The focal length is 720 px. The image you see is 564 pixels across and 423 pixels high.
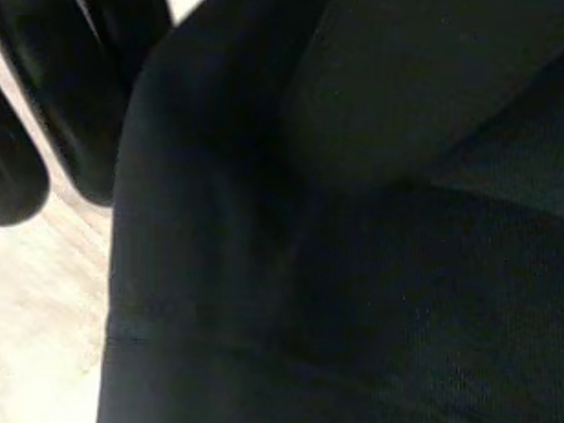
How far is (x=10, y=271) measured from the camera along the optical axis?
0.580 m

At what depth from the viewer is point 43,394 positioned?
1.929 ft

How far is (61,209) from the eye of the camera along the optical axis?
60.5 cm

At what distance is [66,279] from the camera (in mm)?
605

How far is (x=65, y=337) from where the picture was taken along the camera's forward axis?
0.601 m

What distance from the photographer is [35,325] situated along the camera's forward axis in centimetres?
58.9

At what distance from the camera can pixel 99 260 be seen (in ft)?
2.034
